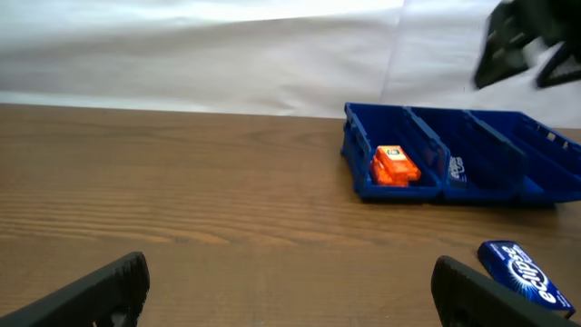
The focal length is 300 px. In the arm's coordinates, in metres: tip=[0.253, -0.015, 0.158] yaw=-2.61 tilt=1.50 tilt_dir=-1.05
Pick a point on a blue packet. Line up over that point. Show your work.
Blue packet: at (513, 269)
Spot straight below the gripper: below the image
Error right in the image ≈ 0.220 m
Error up in the image ≈ 0.135 m
Image right, in the arm's axes = (cos(yaw), sin(yaw)) = (cos(-2.61), sin(-2.61)) = (-0.862, -0.507)
Image up, in the arm's axes = (-sin(yaw), cos(yaw)) = (0.507, -0.862)
Move = error right × image right + error up × image up = 0.220 × (-0.862, -0.507) + 0.135 × (0.507, -0.862) = (-0.121, -0.228) m
Target = tip + move = (0.253, -0.015) + (-0.121, -0.228) = (0.132, -0.243) m
Length of the move = √((-0.121)² + (-0.228)²) = 0.258 m
Lined up before moving (within 0.02 m)? 0.258 ≥ 0.02, so no
